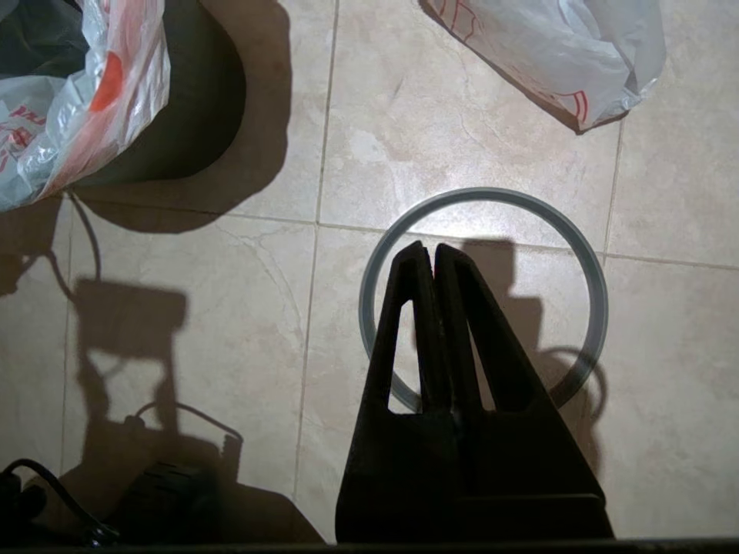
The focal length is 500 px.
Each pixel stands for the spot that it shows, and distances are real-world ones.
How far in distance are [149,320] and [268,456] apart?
0.213 metres

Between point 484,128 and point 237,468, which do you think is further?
point 237,468

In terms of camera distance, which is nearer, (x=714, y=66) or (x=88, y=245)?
(x=714, y=66)

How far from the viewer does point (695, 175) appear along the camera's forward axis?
470 mm

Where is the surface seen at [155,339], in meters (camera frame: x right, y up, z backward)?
(-0.254, -0.075, -0.604)

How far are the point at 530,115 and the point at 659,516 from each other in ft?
1.438

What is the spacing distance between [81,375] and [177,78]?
0.403m

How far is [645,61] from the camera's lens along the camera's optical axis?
39.5 cm

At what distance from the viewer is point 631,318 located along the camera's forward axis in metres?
0.492

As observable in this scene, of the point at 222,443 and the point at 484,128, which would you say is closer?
the point at 484,128

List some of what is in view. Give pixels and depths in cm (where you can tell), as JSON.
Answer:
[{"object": "bin", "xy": [200, 99], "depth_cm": 46.7}, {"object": "hoop", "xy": [486, 195]}]

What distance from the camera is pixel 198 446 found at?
0.602m

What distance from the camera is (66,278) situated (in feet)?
2.036

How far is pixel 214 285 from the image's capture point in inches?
22.93

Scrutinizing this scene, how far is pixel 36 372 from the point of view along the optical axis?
0.639m

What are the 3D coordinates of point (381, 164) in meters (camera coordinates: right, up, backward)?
(0.013, 0.119, -0.531)

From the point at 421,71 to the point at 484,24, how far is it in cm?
10.2

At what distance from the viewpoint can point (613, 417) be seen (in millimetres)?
505
